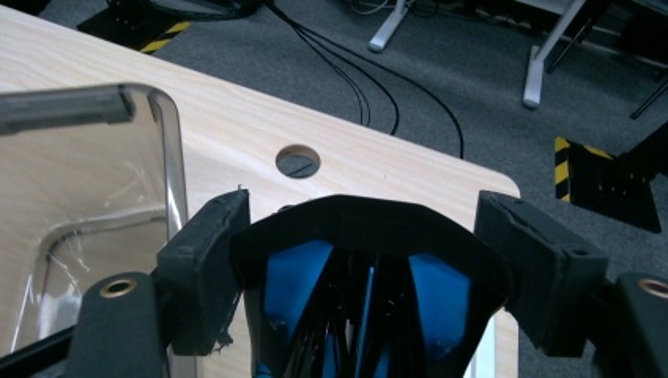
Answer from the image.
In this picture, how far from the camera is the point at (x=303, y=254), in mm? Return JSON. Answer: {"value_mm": 78}
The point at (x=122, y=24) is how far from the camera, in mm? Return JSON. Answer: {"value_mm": 1443}
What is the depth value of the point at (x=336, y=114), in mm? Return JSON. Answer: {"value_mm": 1321}
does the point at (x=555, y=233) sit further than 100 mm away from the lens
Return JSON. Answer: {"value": false}
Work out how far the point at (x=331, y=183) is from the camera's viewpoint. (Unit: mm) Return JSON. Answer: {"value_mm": 368}
